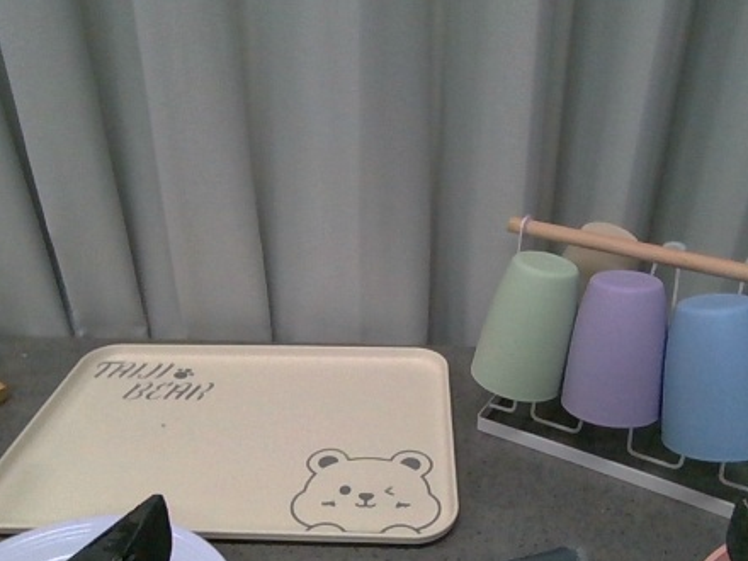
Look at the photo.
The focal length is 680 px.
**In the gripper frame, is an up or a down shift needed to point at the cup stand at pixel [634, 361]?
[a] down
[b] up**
[a] down

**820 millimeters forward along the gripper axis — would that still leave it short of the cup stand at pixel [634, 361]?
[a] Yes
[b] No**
[b] No

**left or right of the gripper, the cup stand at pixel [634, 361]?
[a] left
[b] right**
[b] right

